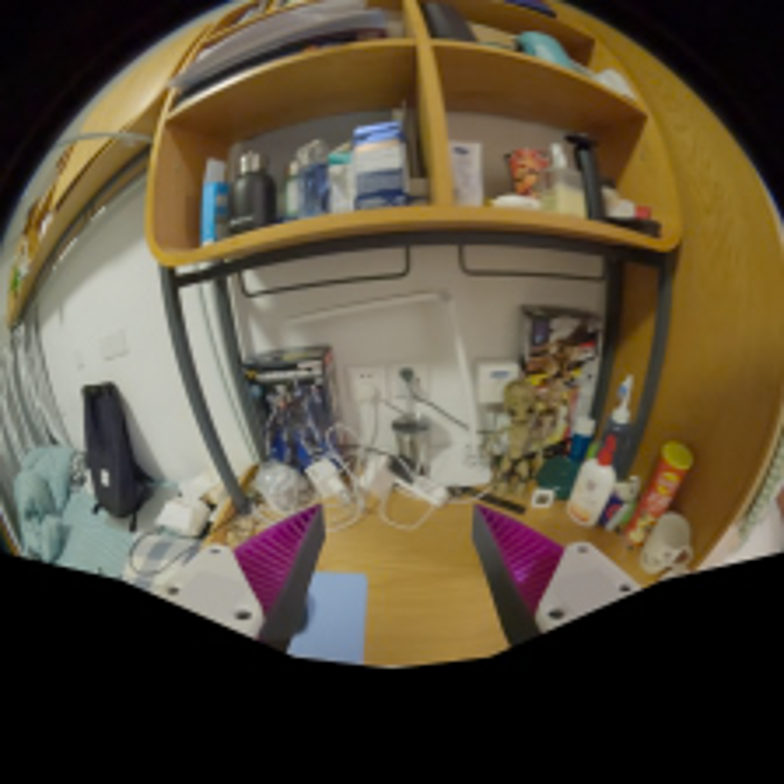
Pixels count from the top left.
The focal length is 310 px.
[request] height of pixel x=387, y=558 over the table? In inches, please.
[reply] 0.0 inches
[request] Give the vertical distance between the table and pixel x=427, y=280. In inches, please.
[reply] 16.8 inches
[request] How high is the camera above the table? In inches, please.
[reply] 19.4 inches
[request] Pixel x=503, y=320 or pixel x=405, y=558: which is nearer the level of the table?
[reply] pixel x=405, y=558
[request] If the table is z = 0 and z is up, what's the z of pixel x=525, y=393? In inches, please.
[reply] 8.4 inches
